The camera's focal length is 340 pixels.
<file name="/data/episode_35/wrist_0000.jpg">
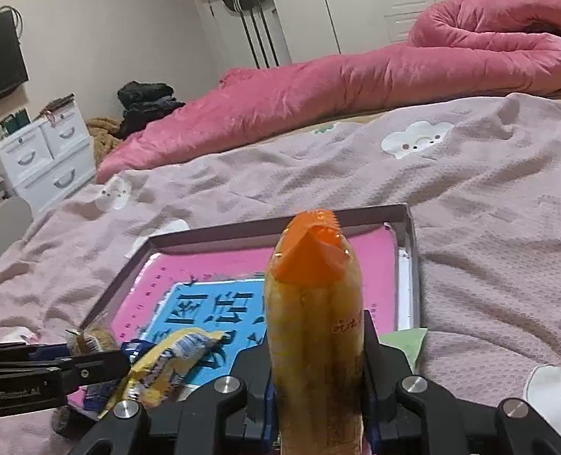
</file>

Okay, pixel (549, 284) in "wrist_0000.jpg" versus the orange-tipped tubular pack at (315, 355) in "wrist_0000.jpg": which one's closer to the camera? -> the orange-tipped tubular pack at (315, 355) in "wrist_0000.jpg"
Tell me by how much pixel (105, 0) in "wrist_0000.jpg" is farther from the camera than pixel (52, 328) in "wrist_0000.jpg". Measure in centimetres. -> 150.1 cm
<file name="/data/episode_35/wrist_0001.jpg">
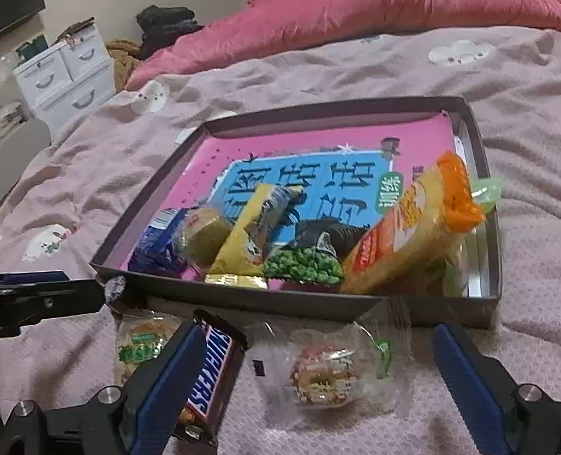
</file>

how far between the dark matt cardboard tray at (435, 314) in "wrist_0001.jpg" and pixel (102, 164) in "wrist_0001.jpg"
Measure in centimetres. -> 48.7 cm
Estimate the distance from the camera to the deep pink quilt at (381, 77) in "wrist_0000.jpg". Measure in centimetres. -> 62.4 cm
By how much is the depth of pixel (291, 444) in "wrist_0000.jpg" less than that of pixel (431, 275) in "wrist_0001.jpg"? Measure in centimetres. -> 6.8 cm
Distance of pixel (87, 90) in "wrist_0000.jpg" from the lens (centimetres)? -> 184.8 cm
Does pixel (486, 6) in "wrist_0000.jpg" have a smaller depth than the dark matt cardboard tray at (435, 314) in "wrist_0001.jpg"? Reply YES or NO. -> NO
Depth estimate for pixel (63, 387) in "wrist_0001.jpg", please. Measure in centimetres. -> 20.7 cm
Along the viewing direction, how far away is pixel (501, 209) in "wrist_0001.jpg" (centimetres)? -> 20.1 cm
